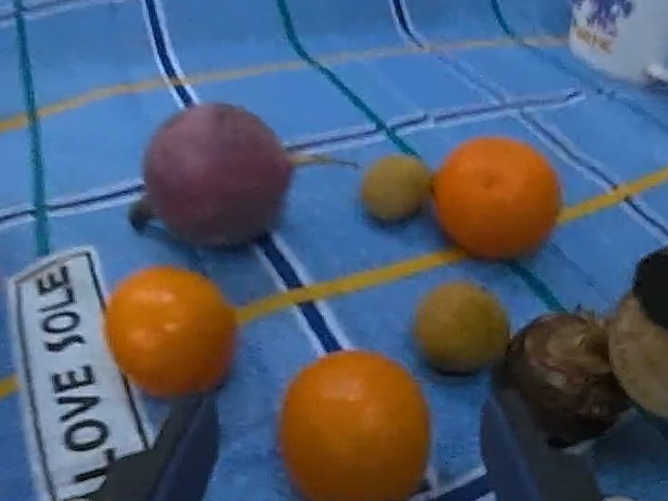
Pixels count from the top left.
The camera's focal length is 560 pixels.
Q: I need the image direction: is the dark round fruit @ (565, 374) up or down from the purple round fruit @ (215, 185) in this shot?
A: down
Q: Is the orange @ (355, 431) positioned on the right or on the left of the dark round fruit @ (565, 374), as seen in the image?
A: left
Q: is the purple round fruit @ (215, 185) left or right of the dark round fruit @ (565, 374) in this picture?
A: left
Q: Given a 2 centimeters finger opening, is the purple round fruit @ (215, 185) narrow enough?
A: no
Q: To get the orange @ (355, 431) onto the purple round fruit @ (215, 185), is the required image direction down or up?
A: up
